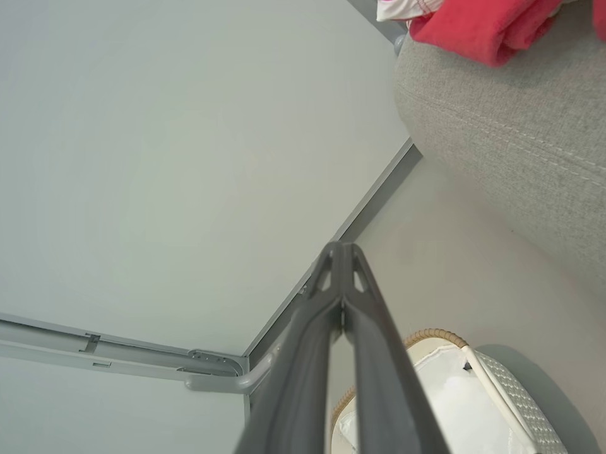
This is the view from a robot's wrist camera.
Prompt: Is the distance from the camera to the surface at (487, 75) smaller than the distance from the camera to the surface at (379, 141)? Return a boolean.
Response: True

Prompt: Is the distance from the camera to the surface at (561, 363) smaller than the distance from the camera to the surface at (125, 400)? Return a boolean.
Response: True

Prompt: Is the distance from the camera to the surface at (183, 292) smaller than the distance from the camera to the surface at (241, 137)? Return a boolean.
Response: False

